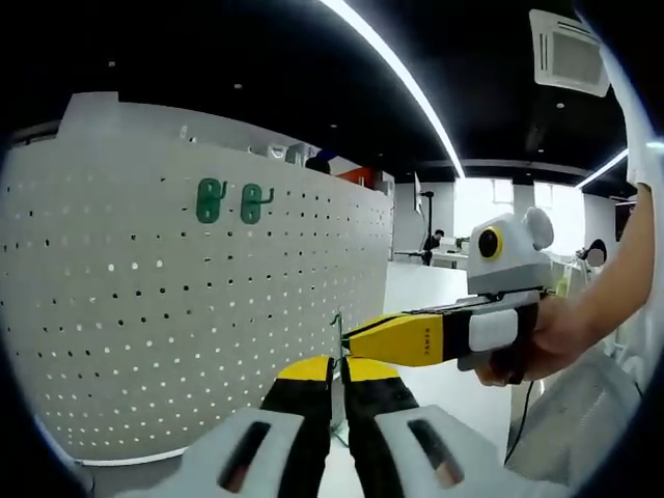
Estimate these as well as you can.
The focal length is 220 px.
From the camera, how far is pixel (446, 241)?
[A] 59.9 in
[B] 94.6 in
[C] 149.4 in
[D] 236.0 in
C
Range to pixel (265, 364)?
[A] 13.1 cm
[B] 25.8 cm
B
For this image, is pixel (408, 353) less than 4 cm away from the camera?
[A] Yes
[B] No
B
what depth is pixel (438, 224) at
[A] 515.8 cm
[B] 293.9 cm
A
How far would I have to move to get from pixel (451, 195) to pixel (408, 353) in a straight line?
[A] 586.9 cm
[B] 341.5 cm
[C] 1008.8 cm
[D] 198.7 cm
A
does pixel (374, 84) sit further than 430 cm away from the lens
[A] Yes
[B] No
B
